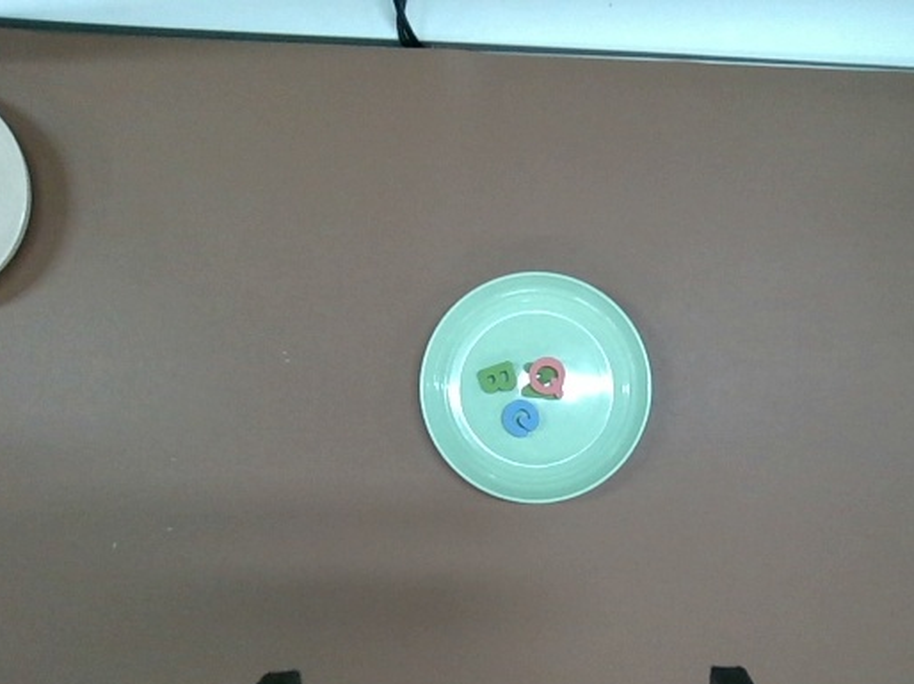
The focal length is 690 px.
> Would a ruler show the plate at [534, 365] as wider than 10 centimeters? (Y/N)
Y
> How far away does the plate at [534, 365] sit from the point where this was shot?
0.608 meters
